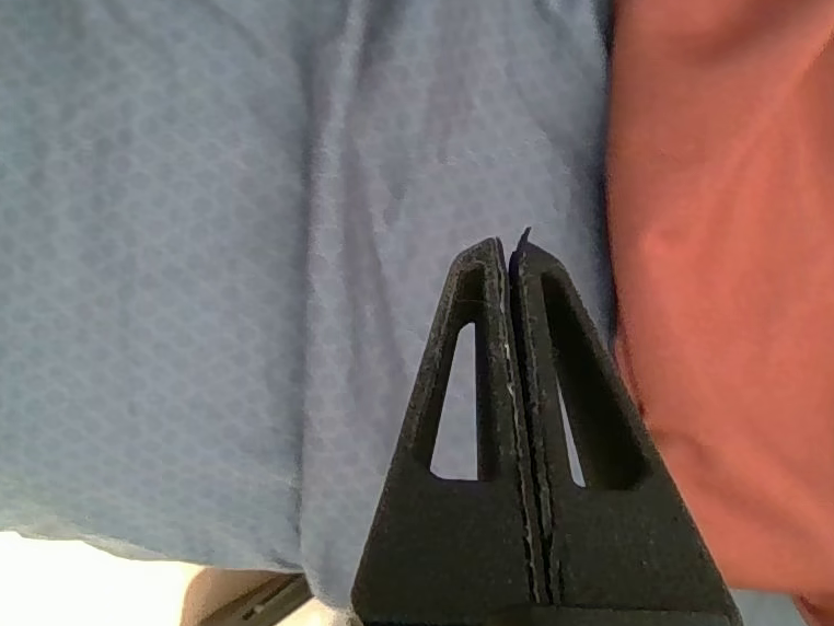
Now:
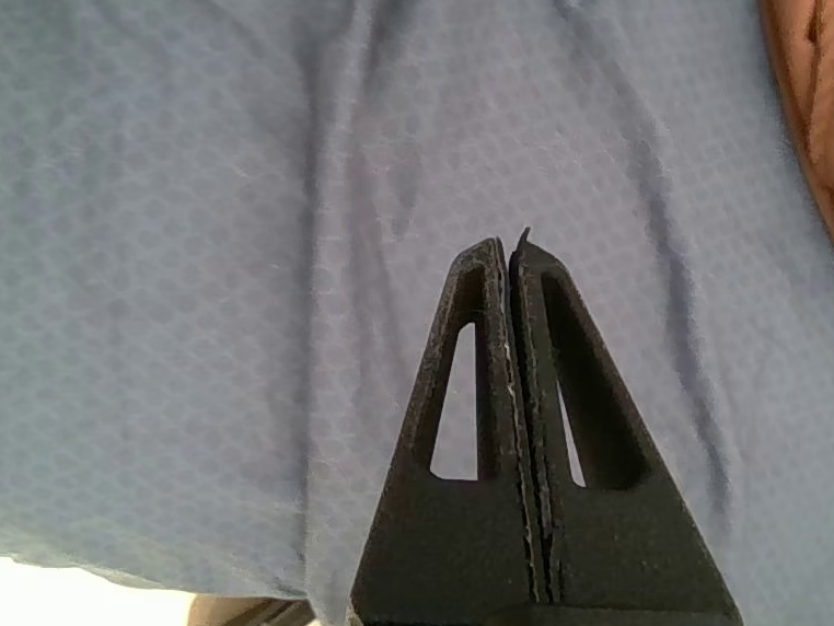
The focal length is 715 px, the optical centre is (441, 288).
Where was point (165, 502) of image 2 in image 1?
[169, 475]
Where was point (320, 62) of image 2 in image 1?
[316, 62]
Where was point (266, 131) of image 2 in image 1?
[265, 126]
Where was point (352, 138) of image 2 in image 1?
[346, 133]
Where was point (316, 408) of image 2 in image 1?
[312, 386]
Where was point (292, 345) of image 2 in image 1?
[289, 326]
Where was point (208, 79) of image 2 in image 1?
[211, 77]
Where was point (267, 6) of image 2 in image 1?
[267, 8]
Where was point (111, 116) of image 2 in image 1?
[119, 111]
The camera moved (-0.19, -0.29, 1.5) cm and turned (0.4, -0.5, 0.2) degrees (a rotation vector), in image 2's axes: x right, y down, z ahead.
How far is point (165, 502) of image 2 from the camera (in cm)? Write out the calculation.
In image 1: (169, 475)
Lens distortion: small
With the camera's turn undone = (169, 475) rotated by (-0.4, 0.5, -0.2) degrees = (176, 481)
Disparity in y = 481 − 502 = -21 px
Pixels from centre = 481 − 288 = 193 px
Depth = (focal length × move down − pixels from centre × move ahead) ÷ disparity = (715 × (-0.29) − 193 × 1.5) ÷ (-21) = (-207.35 − 289.5) ÷ (-21) = -496.85 ÷ (-21) = 23.7 cm
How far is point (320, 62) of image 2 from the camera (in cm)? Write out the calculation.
In image 1: (316, 62)
Lens distortion: small
With the camera's turn undone = (316, 62) rotated by (-0.4, 0.5, -0.2) degrees = (322, 68)
Disparity in y = 68 − 62 = 6 px, too small to triangulate
Depth by eye ≈ 20.8 cm
